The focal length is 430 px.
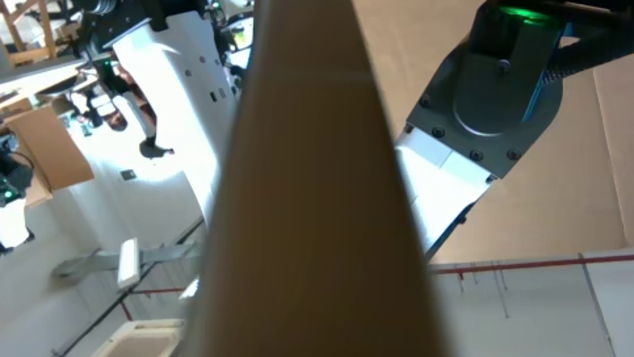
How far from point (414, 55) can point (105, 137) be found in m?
4.916

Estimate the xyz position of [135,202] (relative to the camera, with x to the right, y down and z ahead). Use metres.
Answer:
(-2.235, 0.297, 5.135)

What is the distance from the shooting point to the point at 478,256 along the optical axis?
0.924 meters

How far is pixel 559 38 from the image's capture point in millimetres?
172

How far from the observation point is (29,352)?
441.2cm

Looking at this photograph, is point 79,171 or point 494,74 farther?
point 79,171

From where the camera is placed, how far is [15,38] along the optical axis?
2452 millimetres

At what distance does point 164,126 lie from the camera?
0.305m

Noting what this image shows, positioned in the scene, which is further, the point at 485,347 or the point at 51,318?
the point at 51,318

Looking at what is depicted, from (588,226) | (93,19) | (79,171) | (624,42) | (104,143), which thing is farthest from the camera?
(104,143)

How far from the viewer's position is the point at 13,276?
4.499m

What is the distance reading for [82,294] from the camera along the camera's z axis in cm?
511.8

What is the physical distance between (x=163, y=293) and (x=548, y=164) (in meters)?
4.737

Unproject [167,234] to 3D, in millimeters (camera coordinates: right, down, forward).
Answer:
(-1833, 678, 5137)

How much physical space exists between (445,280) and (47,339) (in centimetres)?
429.8

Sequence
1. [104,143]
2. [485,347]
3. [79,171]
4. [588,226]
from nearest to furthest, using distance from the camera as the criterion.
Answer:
[588,226] → [485,347] → [79,171] → [104,143]

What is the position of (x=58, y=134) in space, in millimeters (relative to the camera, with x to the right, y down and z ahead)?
(-2711, -460, 4271)

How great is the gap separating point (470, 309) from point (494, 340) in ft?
1.410

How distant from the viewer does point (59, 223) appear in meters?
5.147

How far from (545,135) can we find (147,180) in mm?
4817

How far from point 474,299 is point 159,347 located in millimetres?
2542

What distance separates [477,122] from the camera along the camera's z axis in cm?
19.9

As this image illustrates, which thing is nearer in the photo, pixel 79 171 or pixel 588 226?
pixel 588 226
